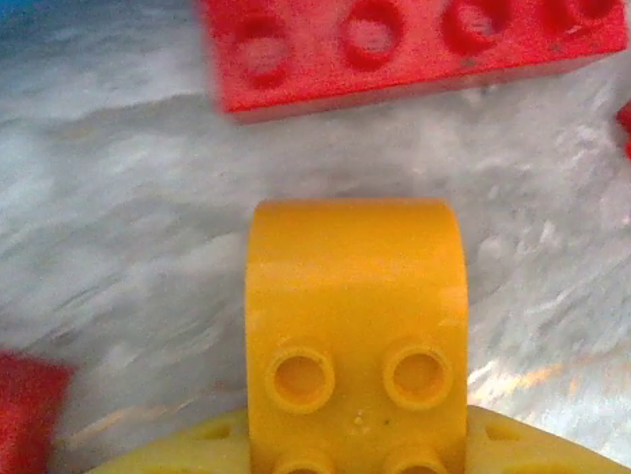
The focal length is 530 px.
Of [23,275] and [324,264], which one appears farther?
[23,275]

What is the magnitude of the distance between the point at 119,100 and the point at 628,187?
3.82 inches

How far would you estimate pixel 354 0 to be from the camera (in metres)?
0.08

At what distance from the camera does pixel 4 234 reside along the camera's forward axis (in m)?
0.10

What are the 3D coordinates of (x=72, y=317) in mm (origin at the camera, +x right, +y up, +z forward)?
(-45, -15, 100)

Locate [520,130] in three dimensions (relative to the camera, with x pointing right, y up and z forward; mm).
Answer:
(39, 20, 98)

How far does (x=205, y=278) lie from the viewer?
10.0cm

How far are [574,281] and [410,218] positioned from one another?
45 mm

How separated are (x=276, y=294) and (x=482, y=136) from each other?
0.05m

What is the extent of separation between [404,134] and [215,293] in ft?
0.15

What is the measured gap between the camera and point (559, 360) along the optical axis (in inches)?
4.08

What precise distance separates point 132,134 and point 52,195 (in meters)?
0.02

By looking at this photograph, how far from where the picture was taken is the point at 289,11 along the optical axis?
0.251 feet

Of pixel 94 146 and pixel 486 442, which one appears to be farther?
pixel 94 146

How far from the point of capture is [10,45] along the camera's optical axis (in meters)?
0.09

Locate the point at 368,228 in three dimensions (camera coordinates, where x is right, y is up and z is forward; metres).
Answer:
(0.008, 0.001, 0.077)

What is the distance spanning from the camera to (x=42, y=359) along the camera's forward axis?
0.329 ft

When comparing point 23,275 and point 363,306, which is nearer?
point 363,306

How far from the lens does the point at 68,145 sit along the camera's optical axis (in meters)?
0.10

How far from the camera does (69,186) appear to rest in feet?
0.32

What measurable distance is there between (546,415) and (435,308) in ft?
0.17
